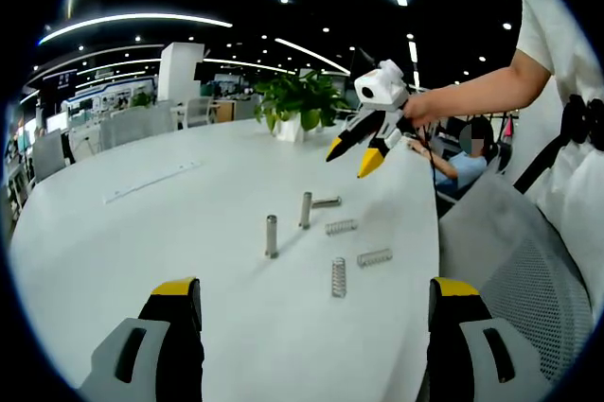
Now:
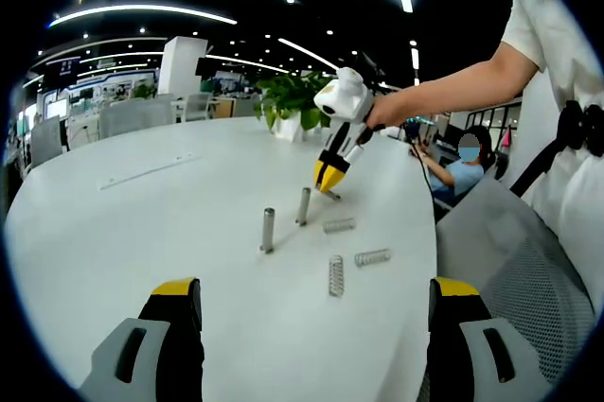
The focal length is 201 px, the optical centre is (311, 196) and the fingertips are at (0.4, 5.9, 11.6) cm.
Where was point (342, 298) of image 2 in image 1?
[345, 299]
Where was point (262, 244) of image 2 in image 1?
[266, 249]
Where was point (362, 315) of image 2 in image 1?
[364, 315]
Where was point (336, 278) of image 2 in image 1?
[339, 279]
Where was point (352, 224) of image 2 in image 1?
[354, 225]
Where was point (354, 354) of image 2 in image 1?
[356, 353]
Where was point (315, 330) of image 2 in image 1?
[318, 331]
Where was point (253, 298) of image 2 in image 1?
[257, 302]
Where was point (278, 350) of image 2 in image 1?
[282, 351]
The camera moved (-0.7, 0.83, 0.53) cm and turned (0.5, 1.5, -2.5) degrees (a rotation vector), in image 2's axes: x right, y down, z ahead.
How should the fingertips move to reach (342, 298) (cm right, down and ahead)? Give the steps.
Match in image 1: (345, 299)
Lens distortion: small
Corrected for the turn = (345, 299) rotated by (-0.5, -1.5, 2.5) degrees = (335, 302)
Parallax in x = 335 - 342 = -7 px, too small to triangulate
Depth ≈ 19.2 cm
Right of the camera ≈ 3.3 cm
Down from the camera ≈ 10.9 cm
Offset = (right, down, depth) - fingertips = (3.3, 10.9, 19.2) - (0.4, 5.9, 11.6) = (2.9, 5.0, 7.6) cm
Would closing now pinch that exact spot? no
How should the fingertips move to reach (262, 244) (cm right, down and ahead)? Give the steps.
Match in image 1: (266, 249)
Lens distortion: small
Corrected for the turn = (266, 249) rotated by (-0.5, -1.5, 2.5) degrees = (258, 249)
Parallax in y = 249 - 244 = 5 px, too small to triangulate
Depth ≈ 22.9 cm
Right of the camera ≈ -5.8 cm
Down from the camera ≈ 5.7 cm
Offset = (right, down, depth) - fingertips = (-5.8, 5.7, 22.9) - (0.4, 5.9, 11.6) = (-6.2, -0.2, 11.3) cm
Would closing now pinch that exact spot? no
